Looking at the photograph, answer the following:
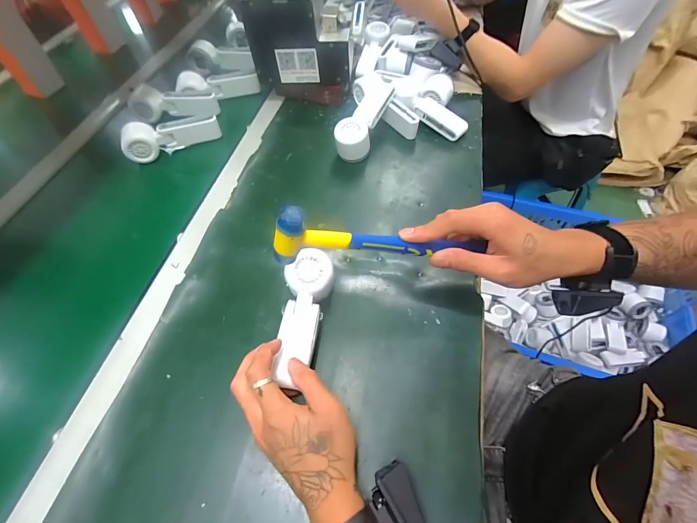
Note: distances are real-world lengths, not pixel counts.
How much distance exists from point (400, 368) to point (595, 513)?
19.9 cm

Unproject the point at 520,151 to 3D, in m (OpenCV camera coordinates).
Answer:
(0.427, -0.272, 0.832)

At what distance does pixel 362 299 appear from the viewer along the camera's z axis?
0.434 m

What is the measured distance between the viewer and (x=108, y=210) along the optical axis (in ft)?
3.251

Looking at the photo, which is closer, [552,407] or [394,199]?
[552,407]

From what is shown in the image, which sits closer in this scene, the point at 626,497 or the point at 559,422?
the point at 626,497

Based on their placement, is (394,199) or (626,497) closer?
(626,497)

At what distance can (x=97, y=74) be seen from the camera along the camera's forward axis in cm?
96.9

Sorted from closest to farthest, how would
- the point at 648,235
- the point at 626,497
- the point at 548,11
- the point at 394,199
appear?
the point at 626,497
the point at 648,235
the point at 394,199
the point at 548,11

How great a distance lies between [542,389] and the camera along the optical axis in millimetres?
485

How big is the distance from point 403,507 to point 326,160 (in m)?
0.515

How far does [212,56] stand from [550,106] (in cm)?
78.3

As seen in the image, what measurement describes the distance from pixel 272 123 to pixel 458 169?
36.3 cm

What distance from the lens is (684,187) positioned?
4.331ft

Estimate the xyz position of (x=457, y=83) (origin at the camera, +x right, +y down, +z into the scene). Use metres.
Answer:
(0.233, -0.382, 0.718)

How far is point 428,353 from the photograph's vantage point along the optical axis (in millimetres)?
394

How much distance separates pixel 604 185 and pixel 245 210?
1.602 m

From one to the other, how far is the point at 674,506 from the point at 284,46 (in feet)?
2.411

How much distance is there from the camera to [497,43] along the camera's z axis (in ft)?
2.214

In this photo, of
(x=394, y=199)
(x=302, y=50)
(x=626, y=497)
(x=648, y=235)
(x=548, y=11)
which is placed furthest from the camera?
(x=548, y=11)

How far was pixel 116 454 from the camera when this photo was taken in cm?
34.5

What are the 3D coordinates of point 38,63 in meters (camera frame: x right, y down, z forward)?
(-0.672, -0.429, 0.726)

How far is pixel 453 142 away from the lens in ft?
2.007
